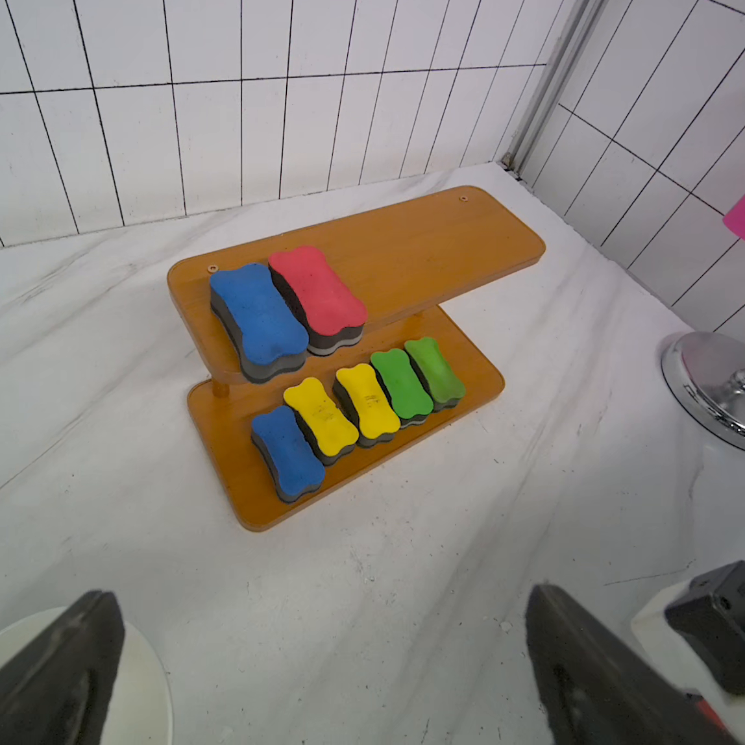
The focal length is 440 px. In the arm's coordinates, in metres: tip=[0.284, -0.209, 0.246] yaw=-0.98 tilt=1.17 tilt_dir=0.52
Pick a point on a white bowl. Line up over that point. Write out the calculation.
White bowl: at (148, 687)
Spot straight below the gripper: (249, 699)
Offset right in the image: about -0.056 m
Offset up in the image: about 0.000 m
Image right, in the arm's axes = (cos(yaw), sin(yaw)) = (cos(-0.98), sin(-0.98)) = (0.557, -0.830)
Image up, in the arm's axes = (-sin(yaw), cos(yaw)) = (0.830, 0.557)
Move = offset right * image right + offset up * image up = -0.056 * (0.557, -0.830) + 0.000 * (0.830, 0.557) = (-0.031, 0.046) m
New position = tip + move = (0.284, -0.209) + (-0.031, 0.046) = (0.253, -0.163) m
Distance to move = sqrt((-0.031)^2 + 0.046^2) = 0.055 m
Lined up already (within 0.02 m)? 0.055 >= 0.02, so no
